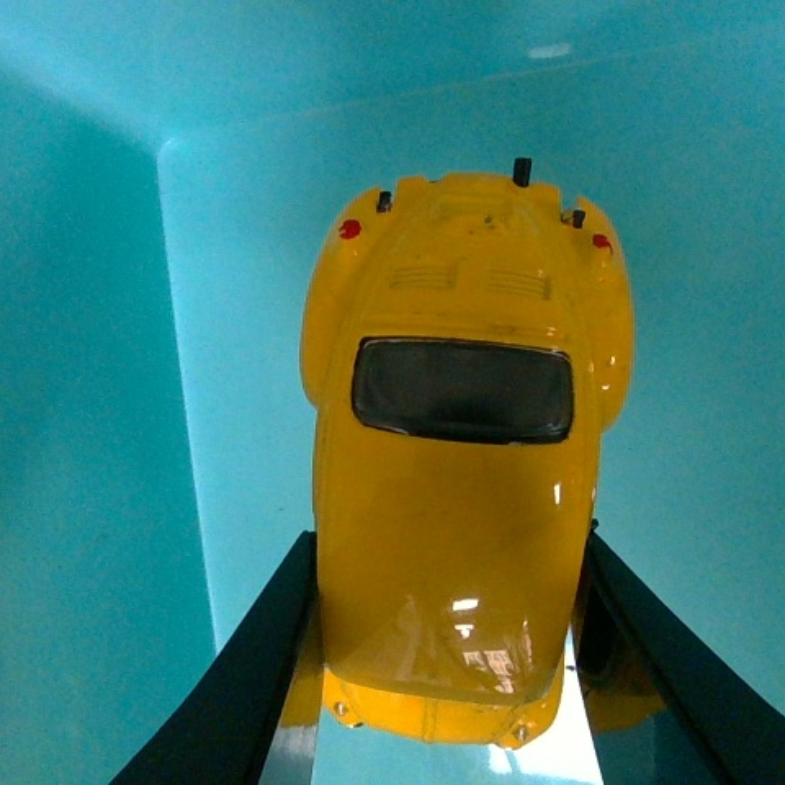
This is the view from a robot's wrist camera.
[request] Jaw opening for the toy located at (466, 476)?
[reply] 0.036 m
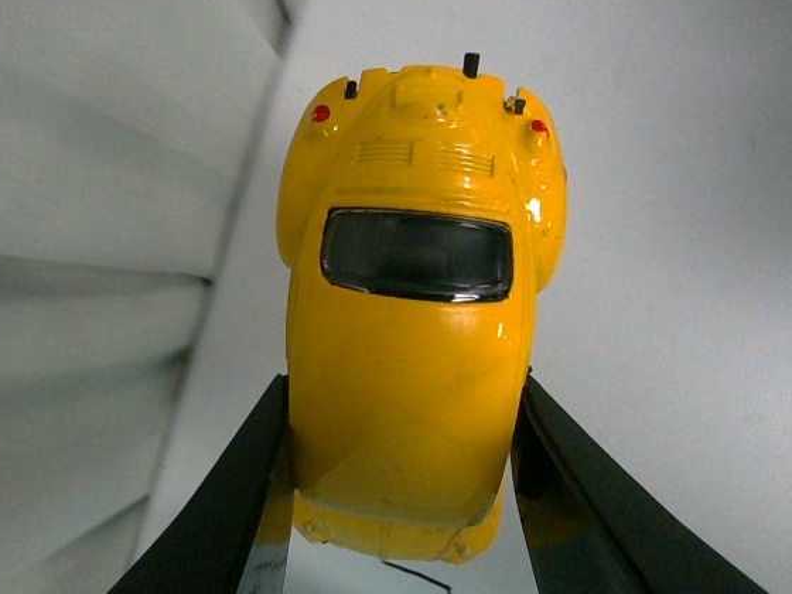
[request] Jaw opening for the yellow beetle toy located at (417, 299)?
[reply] 0.036 m
